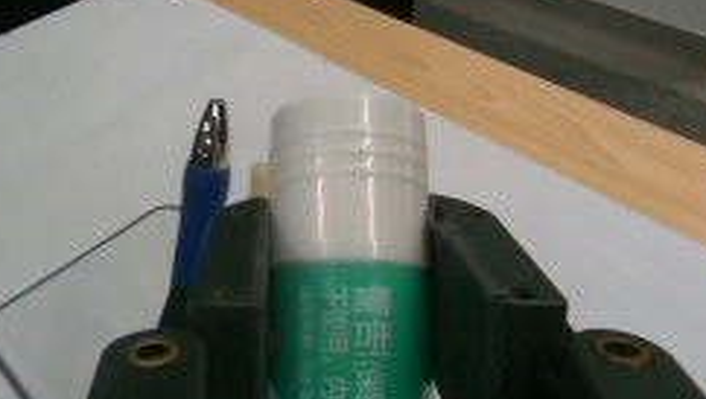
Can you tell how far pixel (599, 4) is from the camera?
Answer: 1684 millimetres
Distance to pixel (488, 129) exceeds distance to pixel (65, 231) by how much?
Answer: 94 millimetres
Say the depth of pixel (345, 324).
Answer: 72 millimetres
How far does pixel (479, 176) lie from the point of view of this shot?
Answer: 337 millimetres
